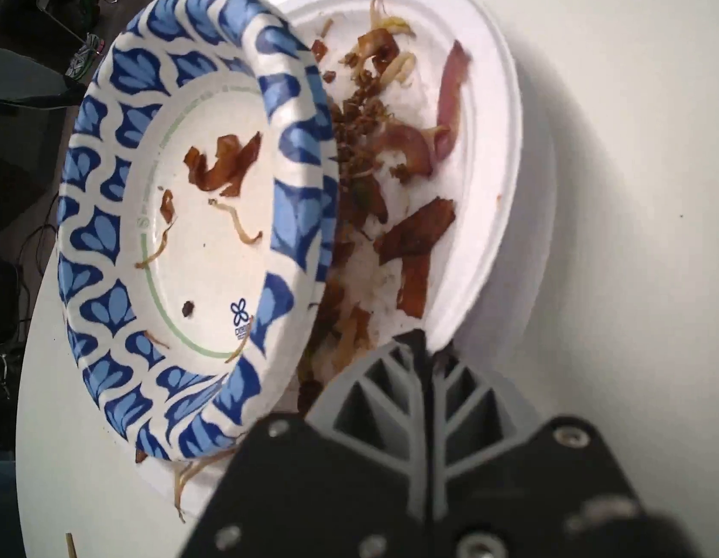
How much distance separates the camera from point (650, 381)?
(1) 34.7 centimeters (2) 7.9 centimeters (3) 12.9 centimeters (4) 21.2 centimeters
3
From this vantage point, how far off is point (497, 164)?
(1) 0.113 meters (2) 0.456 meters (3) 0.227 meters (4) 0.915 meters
1
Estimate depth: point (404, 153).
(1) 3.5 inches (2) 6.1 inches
2
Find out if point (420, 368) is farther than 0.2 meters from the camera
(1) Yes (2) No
2
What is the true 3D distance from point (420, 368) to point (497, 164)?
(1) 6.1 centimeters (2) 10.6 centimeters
1
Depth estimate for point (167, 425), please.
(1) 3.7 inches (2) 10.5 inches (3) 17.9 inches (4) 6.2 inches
4
